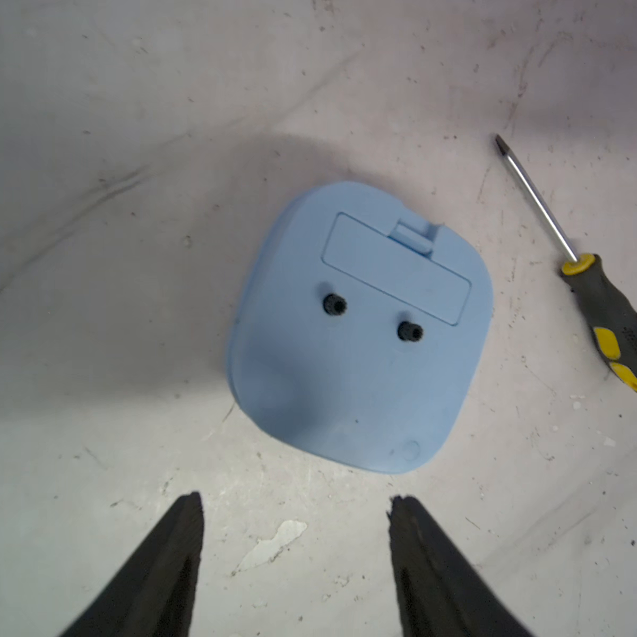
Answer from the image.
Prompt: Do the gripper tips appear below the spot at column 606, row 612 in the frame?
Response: nope

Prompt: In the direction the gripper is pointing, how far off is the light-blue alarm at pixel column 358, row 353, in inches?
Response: 1.7

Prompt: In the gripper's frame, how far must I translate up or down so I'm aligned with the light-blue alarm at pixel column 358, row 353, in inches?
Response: up: 0.8

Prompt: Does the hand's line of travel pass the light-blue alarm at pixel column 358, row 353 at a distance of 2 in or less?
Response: yep

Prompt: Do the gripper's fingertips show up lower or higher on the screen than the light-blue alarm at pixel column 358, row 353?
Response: lower

